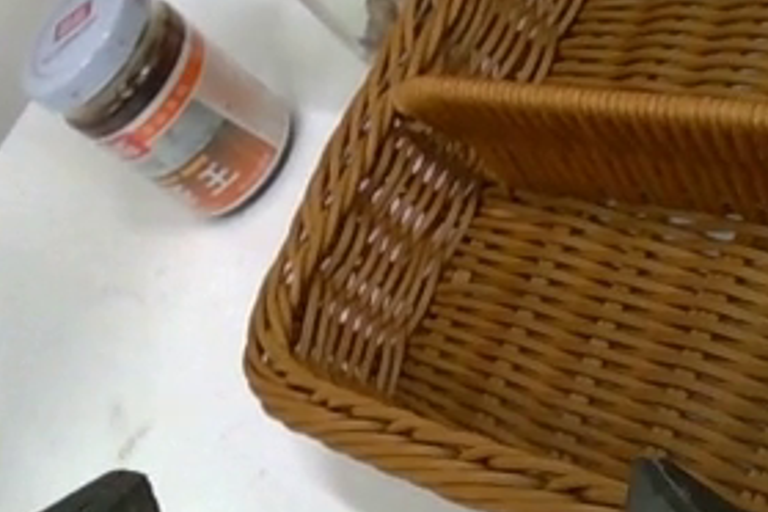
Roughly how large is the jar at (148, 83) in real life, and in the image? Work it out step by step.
Actual size ≈ 10.6 cm
Edges: (50, 14), (275, 173)
Apparent size = √((275 − 50)² + (173 − 14)²) = 276 px
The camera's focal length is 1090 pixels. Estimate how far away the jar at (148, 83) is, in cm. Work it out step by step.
Distance = focal length × actual size / apparent size = 1090 × 10.6 / 276 = 41.9 cm
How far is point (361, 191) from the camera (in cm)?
32.6
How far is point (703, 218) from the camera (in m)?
0.302
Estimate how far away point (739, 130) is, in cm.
24.7
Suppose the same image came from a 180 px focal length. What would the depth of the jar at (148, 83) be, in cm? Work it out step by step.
Distance = focal length × actual size / apparent size = 180 × 10.6 / 276 = 6.9 cm
